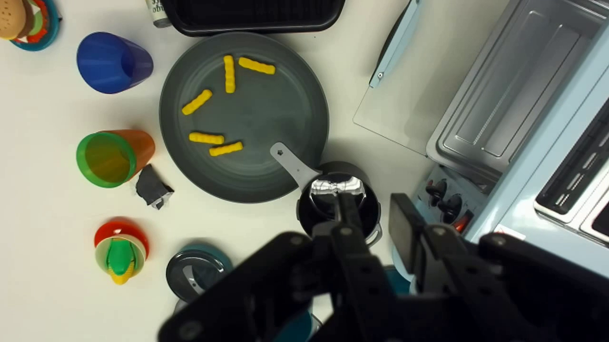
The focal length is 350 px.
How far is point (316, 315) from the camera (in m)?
0.65
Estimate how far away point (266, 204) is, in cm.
58.9
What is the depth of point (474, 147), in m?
0.44
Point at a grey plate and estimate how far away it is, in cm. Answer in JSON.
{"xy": [273, 112], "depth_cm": 53.4}
